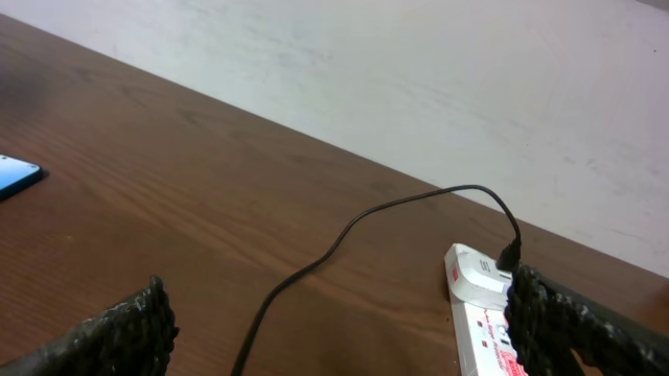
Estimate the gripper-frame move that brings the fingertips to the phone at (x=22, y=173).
29.3 cm left, 5.0 cm down, 21.9 cm forward
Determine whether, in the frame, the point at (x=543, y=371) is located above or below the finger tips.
below
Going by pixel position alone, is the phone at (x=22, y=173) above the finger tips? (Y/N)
Y
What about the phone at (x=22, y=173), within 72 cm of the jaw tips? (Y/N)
Y
